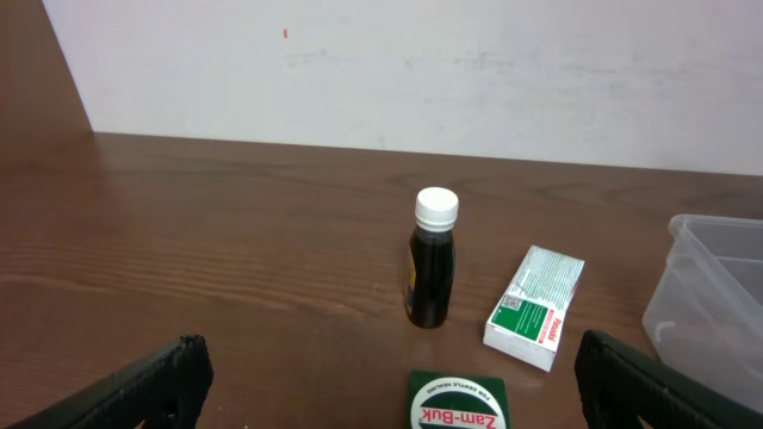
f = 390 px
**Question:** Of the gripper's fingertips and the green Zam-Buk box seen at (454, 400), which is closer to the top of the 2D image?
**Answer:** the gripper's fingertips

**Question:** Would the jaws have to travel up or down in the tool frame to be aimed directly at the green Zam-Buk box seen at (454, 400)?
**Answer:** down

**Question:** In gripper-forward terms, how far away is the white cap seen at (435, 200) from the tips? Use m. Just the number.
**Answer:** 0.173

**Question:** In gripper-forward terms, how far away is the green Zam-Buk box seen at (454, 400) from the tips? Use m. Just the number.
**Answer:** 0.091

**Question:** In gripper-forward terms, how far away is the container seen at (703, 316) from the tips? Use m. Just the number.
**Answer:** 0.126

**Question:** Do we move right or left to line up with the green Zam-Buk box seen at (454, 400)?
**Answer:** right

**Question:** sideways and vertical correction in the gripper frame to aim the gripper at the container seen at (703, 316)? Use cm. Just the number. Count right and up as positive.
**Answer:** 21.0, -9.8

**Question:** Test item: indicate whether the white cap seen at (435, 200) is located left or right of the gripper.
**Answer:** right

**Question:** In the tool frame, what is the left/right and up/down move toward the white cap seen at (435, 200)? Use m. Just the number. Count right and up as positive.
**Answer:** 0.036, -0.036

